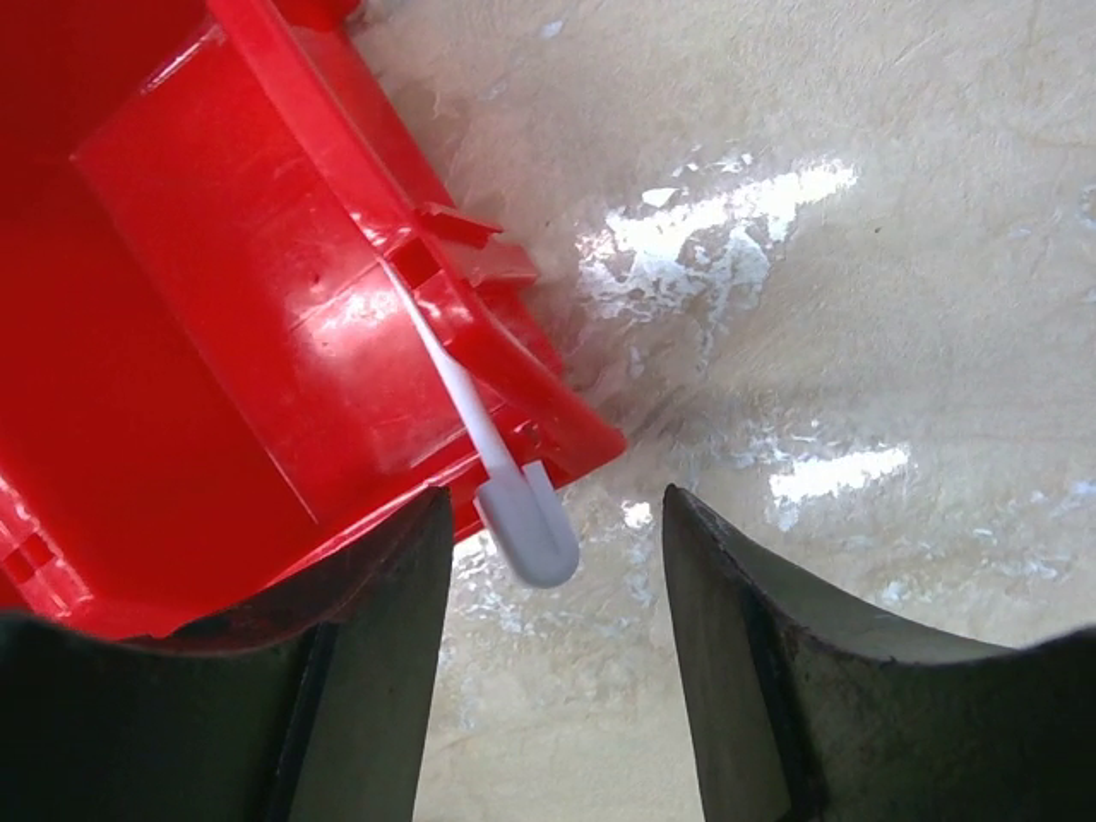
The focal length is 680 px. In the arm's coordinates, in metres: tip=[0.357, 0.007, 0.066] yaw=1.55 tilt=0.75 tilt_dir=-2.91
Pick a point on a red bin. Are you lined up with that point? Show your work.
Red bin: at (223, 394)
Where the gripper would land if it went straight down: (556, 500)
Offset right in the image: about -0.121 m
Offset up in the image: about 0.015 m
Image right, in the arm's axes = (cos(yaw), sin(yaw)) = (cos(1.55), sin(1.55)) = (0.021, 1.000)
Image up, in the arm's axes = (-sin(yaw), cos(yaw)) = (-1.000, 0.021)
Move = offset right * image right + offset up * image up = -0.121 * (0.021, 1.000) + 0.015 * (-1.000, 0.021) = (-0.018, -0.121) m
Goal = tip + move = (0.357, 0.007) + (-0.018, -0.121) = (0.339, -0.114) m
Length of the move = sqrt((-0.018)^2 + (-0.121)^2) = 0.122 m
Lined up (within 0.02 m)? 0.122 >= 0.02, so no
